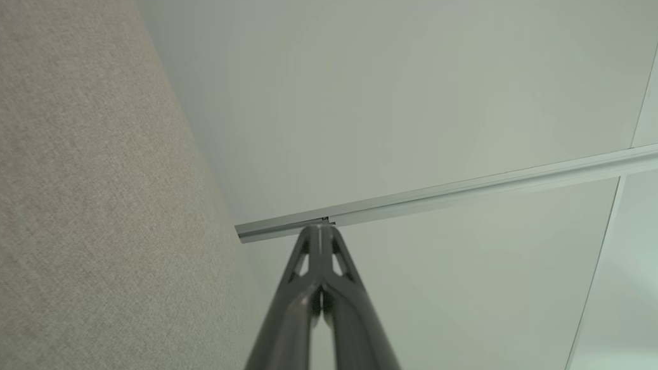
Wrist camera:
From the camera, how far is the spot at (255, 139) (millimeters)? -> 711
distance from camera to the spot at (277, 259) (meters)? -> 0.864
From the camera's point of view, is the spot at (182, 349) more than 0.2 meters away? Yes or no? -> Yes.
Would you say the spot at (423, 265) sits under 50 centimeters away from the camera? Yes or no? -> No.
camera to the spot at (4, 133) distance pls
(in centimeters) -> 15.4
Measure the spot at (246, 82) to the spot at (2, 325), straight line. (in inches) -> 23.7
